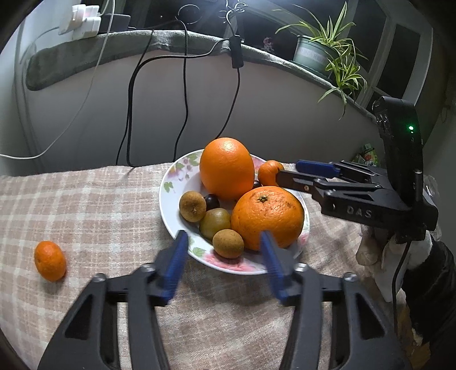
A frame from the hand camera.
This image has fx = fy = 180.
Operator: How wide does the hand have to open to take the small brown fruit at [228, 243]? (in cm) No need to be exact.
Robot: The width across the small brown fruit at [228, 243] works out to 3 cm.
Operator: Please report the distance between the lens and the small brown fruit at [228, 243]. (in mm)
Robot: From the viewpoint of this photo, the small brown fruit at [228, 243] is 141 mm away.
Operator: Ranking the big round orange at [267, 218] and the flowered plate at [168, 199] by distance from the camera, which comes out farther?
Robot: Of the big round orange at [267, 218] and the flowered plate at [168, 199], the more remote from the camera is the flowered plate.
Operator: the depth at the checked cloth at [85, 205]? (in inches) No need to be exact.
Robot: The distance between the lens and the checked cloth at [85, 205] is 6 in.
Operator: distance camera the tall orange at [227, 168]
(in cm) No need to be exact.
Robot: The tall orange at [227, 168] has a depth from the camera of 18 cm.
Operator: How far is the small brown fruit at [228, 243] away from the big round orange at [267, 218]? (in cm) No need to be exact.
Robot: The real-world distance between the small brown fruit at [228, 243] and the big round orange at [267, 218] is approximately 4 cm.
